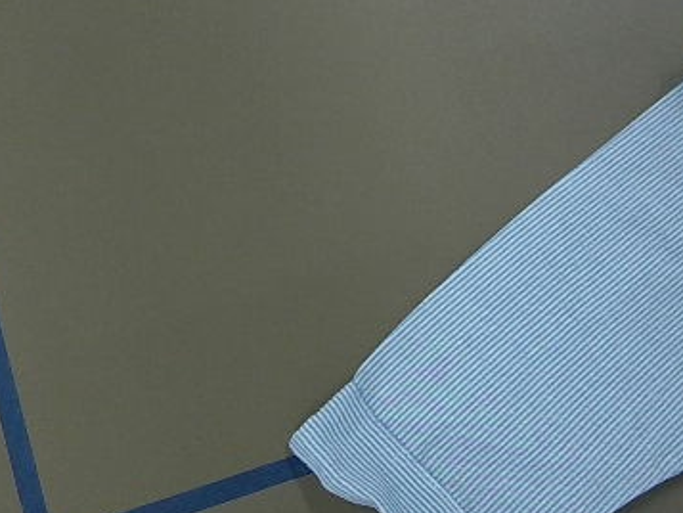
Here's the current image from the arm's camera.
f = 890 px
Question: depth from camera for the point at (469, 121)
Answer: I'd estimate 0.45 m.

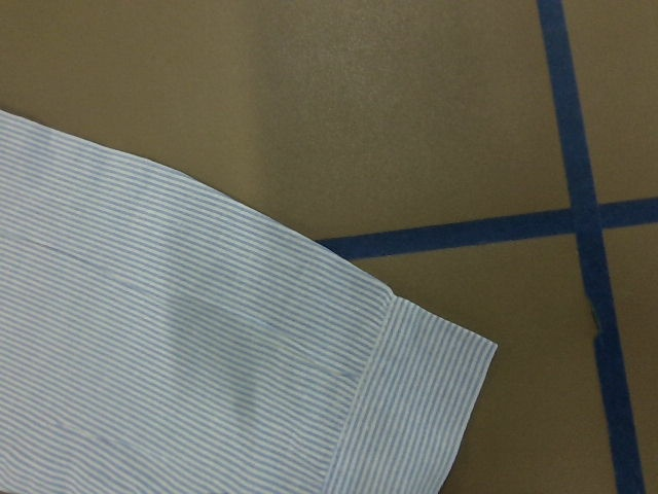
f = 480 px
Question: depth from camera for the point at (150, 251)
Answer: I'd estimate 0.20 m.

